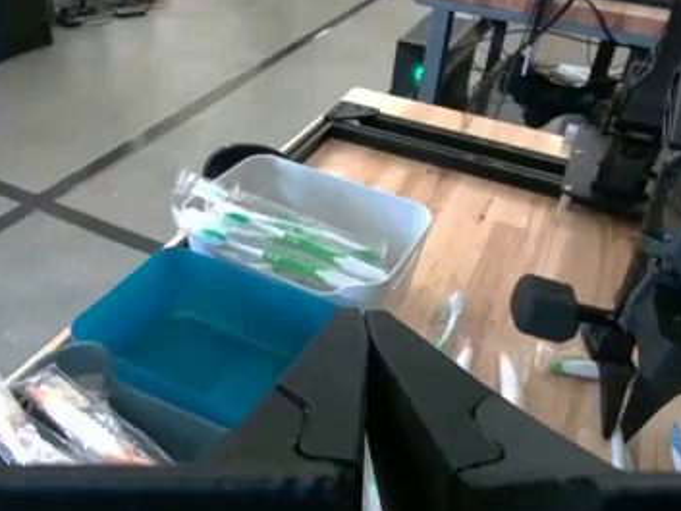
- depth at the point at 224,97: 298.7 centimetres.
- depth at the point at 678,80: 42.4 centimetres.
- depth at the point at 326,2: 438.8 centimetres.
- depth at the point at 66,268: 190.1 centimetres.
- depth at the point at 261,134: 271.7 centimetres.
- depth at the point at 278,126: 278.1 centimetres.
